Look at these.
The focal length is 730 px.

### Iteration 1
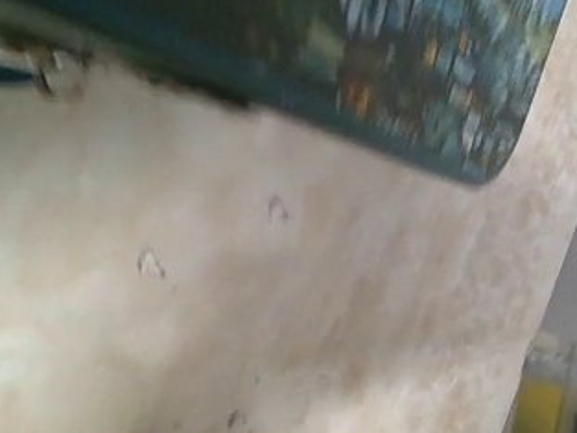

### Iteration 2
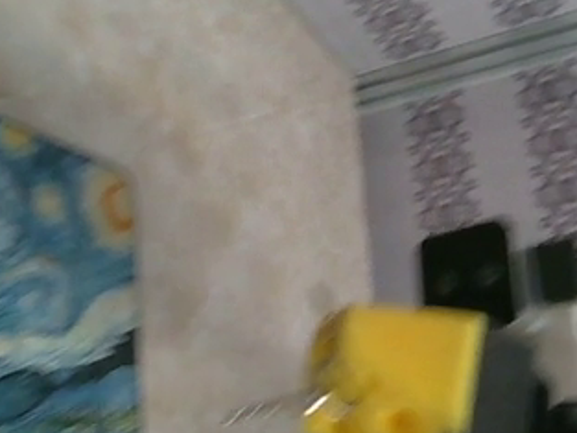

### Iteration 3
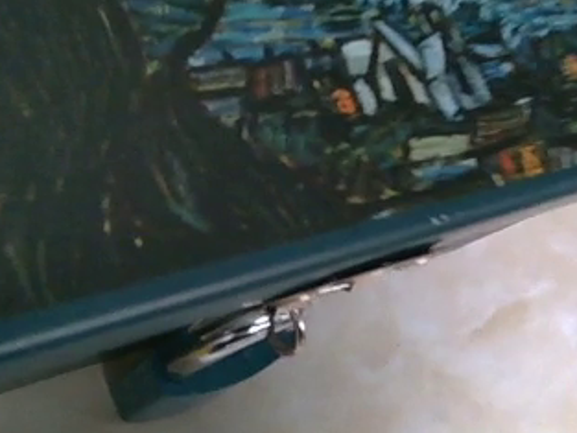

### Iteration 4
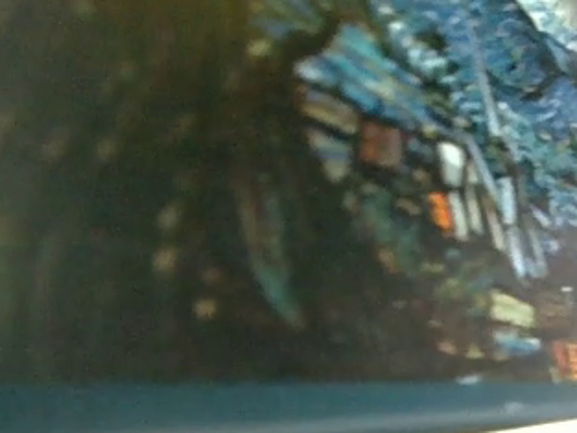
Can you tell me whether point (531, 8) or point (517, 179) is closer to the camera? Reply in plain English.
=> Point (517, 179) is in front.
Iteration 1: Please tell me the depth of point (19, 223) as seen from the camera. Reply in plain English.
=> I'd estimate 0.144 meters.
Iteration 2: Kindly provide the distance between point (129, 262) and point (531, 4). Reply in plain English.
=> It's about 0.647 meters.
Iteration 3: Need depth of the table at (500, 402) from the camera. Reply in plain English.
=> About 0.163 meters.
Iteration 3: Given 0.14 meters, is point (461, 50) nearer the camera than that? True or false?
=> True
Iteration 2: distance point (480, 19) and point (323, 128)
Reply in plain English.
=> It's about 0.236 meters.
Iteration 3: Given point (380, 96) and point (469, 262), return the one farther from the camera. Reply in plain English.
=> I'd go with point (469, 262).
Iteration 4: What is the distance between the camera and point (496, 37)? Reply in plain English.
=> 0.070 meters, roughly.
